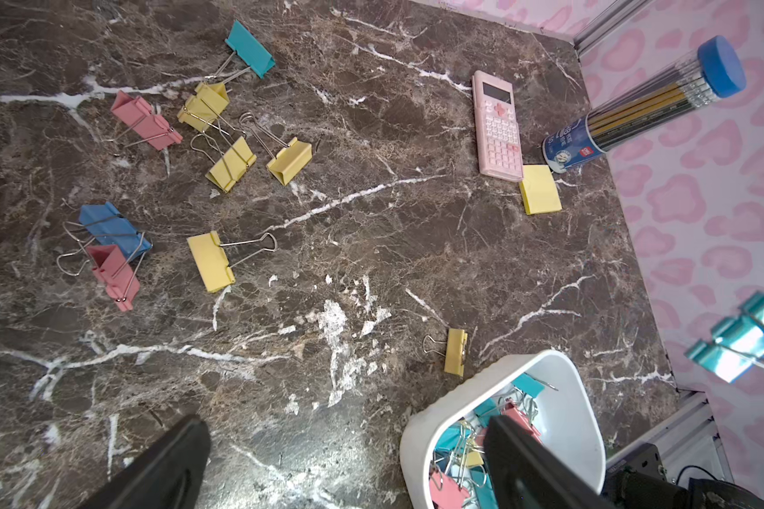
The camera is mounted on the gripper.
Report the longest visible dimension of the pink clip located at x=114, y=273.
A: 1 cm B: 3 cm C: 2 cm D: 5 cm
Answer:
D: 5 cm
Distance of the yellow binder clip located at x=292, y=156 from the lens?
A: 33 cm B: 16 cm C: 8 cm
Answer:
A: 33 cm
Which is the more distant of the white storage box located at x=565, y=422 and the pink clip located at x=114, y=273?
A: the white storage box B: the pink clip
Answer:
A: the white storage box
